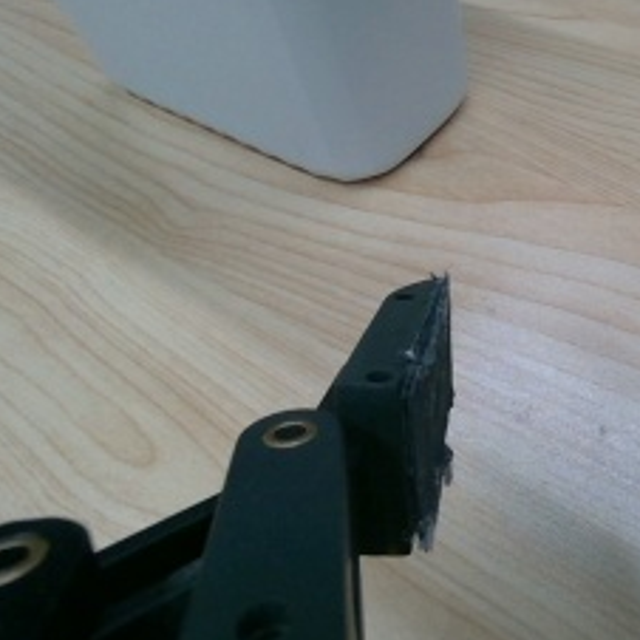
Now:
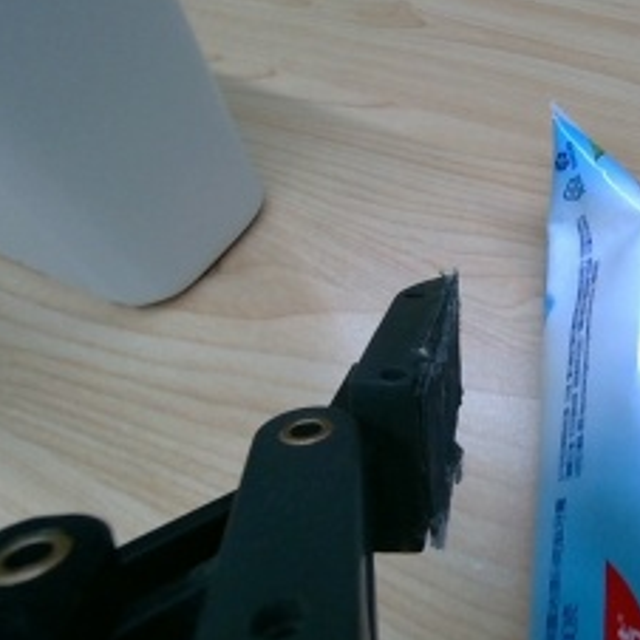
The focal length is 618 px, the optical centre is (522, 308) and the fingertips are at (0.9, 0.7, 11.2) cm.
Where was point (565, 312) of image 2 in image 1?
out of view
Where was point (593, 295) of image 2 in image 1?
out of view
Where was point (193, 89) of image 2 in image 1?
out of view
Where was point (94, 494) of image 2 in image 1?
[317, 351]
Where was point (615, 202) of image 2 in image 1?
out of view
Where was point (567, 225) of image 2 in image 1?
out of view
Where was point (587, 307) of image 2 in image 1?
out of view
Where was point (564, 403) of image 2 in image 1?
out of view
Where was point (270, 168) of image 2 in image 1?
[466, 65]
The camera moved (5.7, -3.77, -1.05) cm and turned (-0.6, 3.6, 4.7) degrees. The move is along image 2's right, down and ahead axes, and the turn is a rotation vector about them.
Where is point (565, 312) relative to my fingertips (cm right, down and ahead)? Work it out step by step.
Same point in image 1: out of view, so can't triangulate
Depth by eye ≈ 17.4 cm
Right of the camera = (x - centre x) × depth / focal length = (565 - 522) × 17.4 / 618 = 1.2 cm
Down from the camera = (y - centre y) × depth / focal length = (312 - 308) × 17.4 / 618 = 0.1 cm
From the fingertips = (right, down, depth) - fingertips = (1.2, 0.1, 17.4) - (0.9, 0.7, 11.2) = (0.3, -0.6, 6.2) cm
Would the fingertips close on that exact spot? no
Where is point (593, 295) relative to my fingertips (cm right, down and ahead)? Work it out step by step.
Same point in image 1: out of view, so can't triangulate
Depth by eye ≈ 16.9 cm
Right of the camera = (x - centre x) × depth / focal length = (593 - 522) × 16.9 / 618 = 1.9 cm
Down from the camera = (y - centre y) × depth / focal length = (295 - 308) × 16.9 / 618 = -0.4 cm
From the fingertips = (right, down, depth) - fingertips = (1.9, -0.4, 16.9) - (0.9, 0.7, 11.2) = (1.0, -1.1, 5.7) cm
Would the fingertips close on that exact spot? no
